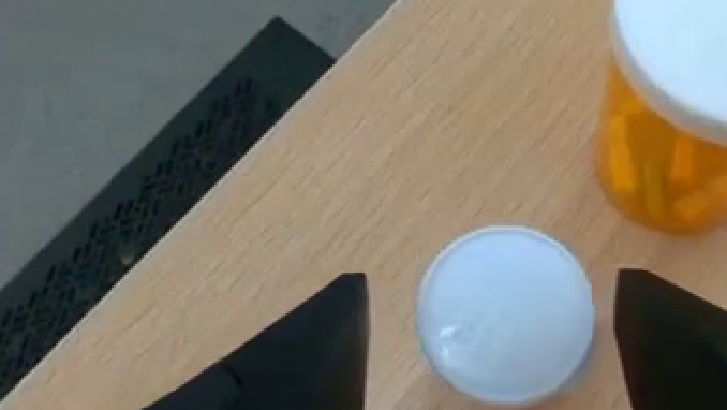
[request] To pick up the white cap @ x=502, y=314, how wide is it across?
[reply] 2.5 cm
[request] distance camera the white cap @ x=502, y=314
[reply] 9.9 cm
